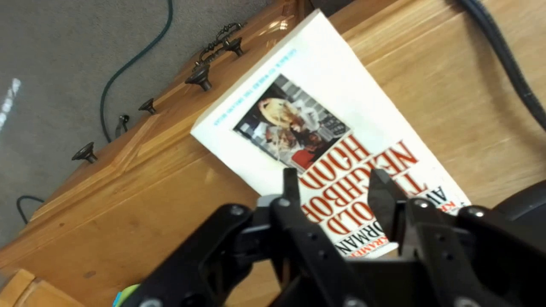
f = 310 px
What's the distance to the white paperback book at 341,85 from the camera position?
About 17.8 centimetres.
What distance is pixel 206,272 from the camera at?
About 8.9 centimetres.
Please tell me the depth of pixel 423,213 as seen from the camera.
About 11.7 centimetres.
Taking depth into account, what's the distance between the white paperback book at 341,85 and pixel 206,272?
About 12.8 centimetres.
For the log: distance between pixel 44,171 and pixel 529,138?
About 159.7 centimetres.
Say the depth of pixel 529,138.
About 21.1 centimetres.
From where this photo was taken, how far away is pixel 300,105?
About 18.5 centimetres.
Depth-wise, which is further back, pixel 44,171 or pixel 359,25?
Pixel 44,171.
